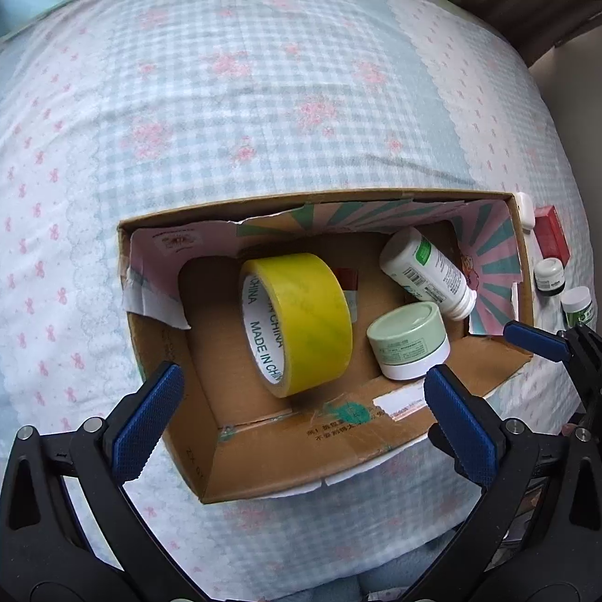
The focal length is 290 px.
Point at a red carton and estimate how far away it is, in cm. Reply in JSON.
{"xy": [548, 231], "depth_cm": 33.0}
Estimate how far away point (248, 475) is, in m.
0.154
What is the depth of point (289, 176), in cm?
24.8
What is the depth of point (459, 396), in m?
0.083
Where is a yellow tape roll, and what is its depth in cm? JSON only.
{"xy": [296, 310], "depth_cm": 15.6}
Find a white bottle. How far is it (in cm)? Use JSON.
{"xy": [409, 258], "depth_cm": 23.0}
